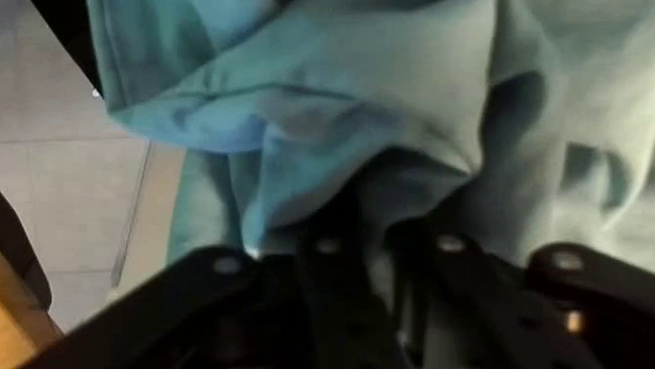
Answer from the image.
**How far from the camera would you say pixel (192, 39) is?
a. 14.6 cm
b. 7.1 cm**
a. 14.6 cm

**In this image, which is closer: pixel (197, 78) or pixel (57, 229)?
a. pixel (197, 78)
b. pixel (57, 229)**
a. pixel (197, 78)

**Need depth of pixel (477, 231) from the camera.
a. 7.4 cm
b. 10.5 cm
c. 15.1 cm**
c. 15.1 cm

**In this image, which is closer: pixel (507, 363) or pixel (207, 115)?
a. pixel (507, 363)
b. pixel (207, 115)**
a. pixel (507, 363)

